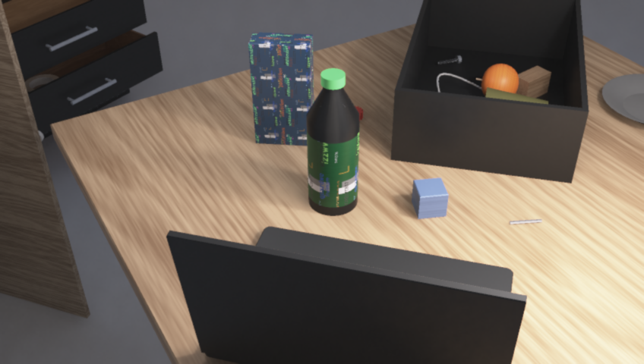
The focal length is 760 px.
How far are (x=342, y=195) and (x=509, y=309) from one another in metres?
0.41

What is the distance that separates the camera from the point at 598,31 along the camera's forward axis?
10.000 feet

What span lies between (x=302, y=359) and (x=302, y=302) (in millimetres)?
103

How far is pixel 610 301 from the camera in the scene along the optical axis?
89.2cm

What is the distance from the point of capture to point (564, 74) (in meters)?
1.29

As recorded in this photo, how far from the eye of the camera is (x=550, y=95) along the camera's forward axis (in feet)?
4.13

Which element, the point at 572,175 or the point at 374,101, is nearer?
the point at 572,175

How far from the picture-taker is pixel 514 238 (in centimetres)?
98.2

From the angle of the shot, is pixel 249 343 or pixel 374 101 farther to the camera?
pixel 374 101

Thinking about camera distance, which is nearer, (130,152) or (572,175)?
(572,175)

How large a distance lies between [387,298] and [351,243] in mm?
298

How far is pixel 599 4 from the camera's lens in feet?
10.66

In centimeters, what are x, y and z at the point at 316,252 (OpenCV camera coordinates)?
(-0.7, 8.8, 94.8)

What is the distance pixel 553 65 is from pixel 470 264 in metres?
0.57

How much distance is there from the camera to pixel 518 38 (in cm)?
135.7

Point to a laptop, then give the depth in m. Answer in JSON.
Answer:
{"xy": [343, 302], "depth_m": 0.685}

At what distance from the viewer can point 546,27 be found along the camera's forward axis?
133.3cm

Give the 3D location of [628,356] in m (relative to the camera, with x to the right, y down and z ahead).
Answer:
(0.335, 0.192, 0.827)
